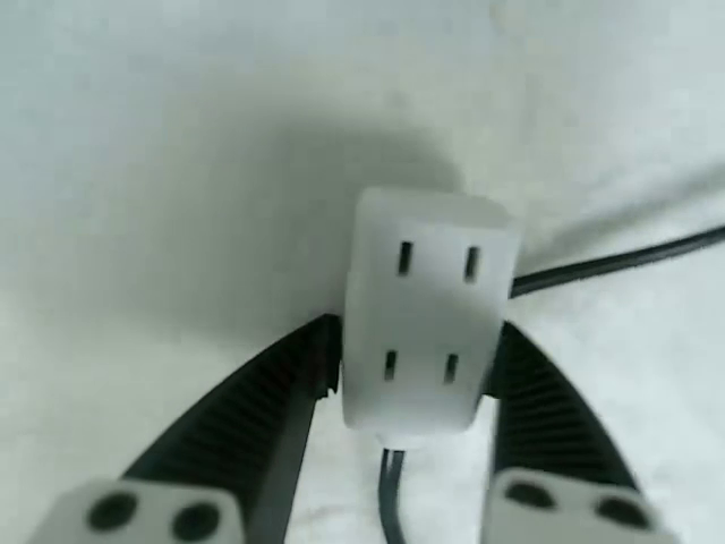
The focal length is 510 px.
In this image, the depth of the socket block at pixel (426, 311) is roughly ten centimetres.
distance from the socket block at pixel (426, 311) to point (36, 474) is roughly eleven centimetres
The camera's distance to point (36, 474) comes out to thirteen centimetres.
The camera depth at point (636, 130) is thirteen centimetres.
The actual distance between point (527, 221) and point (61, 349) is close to twelve centimetres.
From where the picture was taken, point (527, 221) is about thirteen centimetres away.
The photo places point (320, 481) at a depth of fourteen centimetres.
